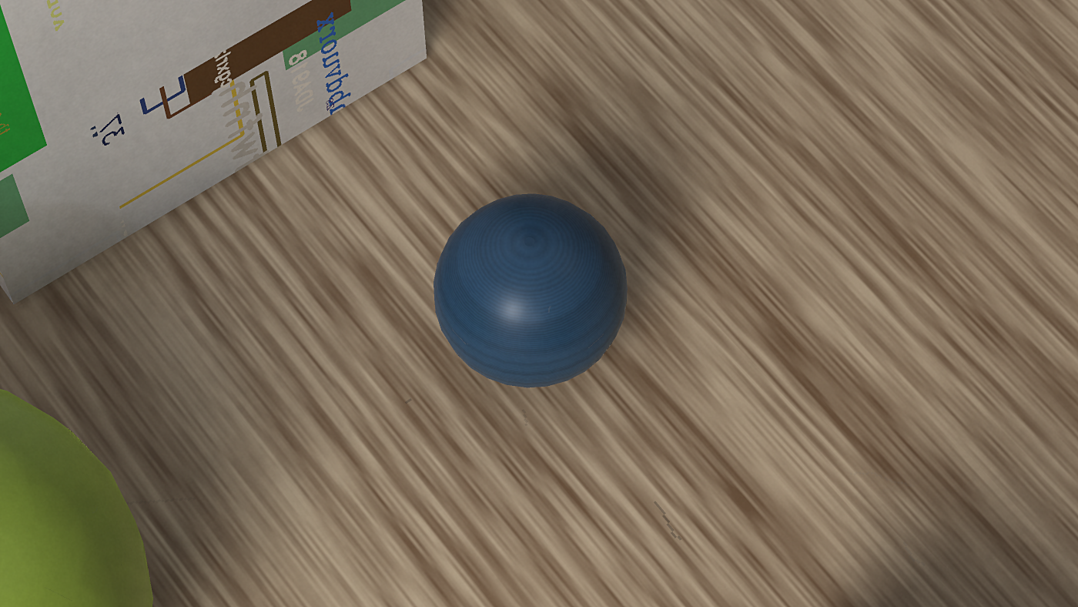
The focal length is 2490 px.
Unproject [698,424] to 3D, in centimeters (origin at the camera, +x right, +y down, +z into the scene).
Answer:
(2.8, 2.1, 43.7)

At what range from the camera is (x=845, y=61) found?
47.4 centimetres

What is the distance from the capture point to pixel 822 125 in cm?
46.6

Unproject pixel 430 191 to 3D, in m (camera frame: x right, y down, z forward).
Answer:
(-0.020, -0.021, 0.460)

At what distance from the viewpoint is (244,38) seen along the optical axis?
1.414ft

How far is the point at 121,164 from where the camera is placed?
43.6 centimetres

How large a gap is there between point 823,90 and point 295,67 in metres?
0.100

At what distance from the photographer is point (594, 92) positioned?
0.470 metres

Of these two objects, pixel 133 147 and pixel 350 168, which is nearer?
pixel 133 147

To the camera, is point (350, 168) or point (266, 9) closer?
point (266, 9)

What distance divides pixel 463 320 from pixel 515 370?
1.2 cm

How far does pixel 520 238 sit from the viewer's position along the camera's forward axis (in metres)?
0.416

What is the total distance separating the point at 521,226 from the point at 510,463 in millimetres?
44

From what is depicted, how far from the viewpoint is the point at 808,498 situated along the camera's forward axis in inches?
16.91

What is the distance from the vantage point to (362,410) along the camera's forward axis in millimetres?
438

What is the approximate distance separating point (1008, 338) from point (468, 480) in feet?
0.328
